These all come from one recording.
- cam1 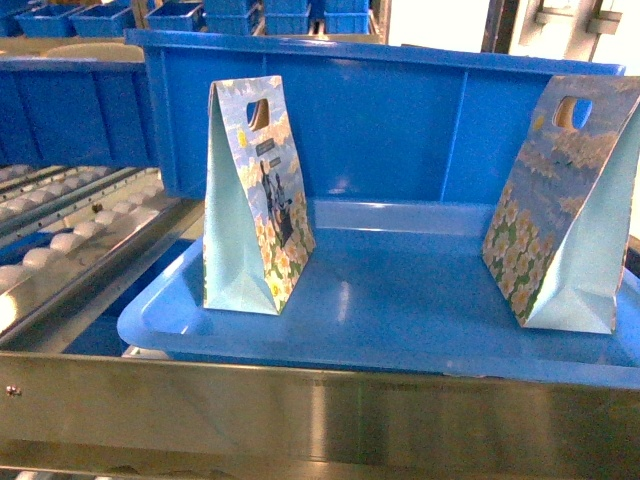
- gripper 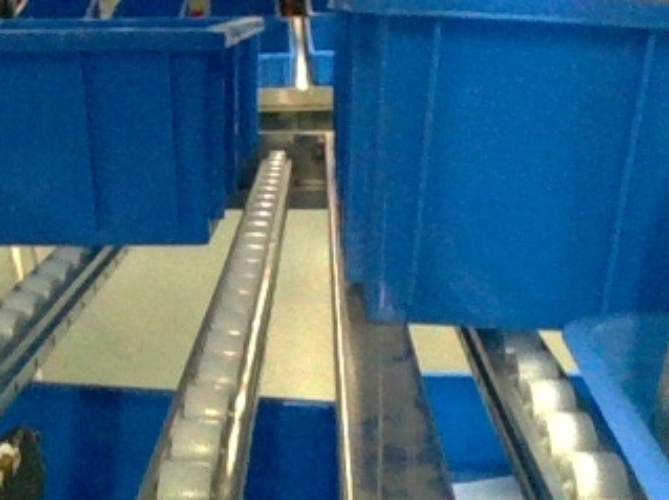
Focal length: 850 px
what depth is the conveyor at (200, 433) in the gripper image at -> About 39.4 cm from the camera.
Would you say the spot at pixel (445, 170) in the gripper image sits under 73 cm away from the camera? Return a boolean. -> true
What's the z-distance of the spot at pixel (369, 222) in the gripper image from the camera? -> 43.4 cm, roughly.
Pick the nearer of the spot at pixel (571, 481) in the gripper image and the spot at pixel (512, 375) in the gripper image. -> The spot at pixel (571, 481) in the gripper image sits closer.
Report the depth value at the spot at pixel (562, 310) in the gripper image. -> Roughly 44.2 cm from the viewpoint.
